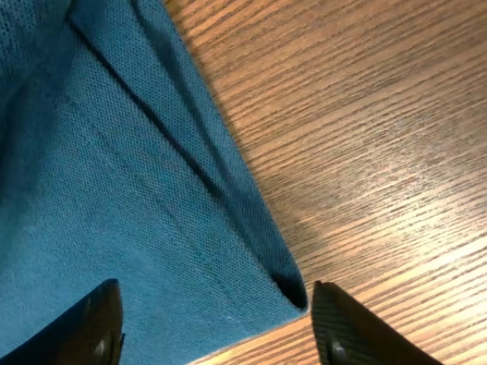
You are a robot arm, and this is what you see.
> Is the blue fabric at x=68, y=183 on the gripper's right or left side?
left
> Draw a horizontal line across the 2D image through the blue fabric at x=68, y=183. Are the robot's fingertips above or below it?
Below
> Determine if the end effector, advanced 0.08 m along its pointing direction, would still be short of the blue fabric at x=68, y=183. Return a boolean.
False
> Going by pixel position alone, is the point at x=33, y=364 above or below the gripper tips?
Below
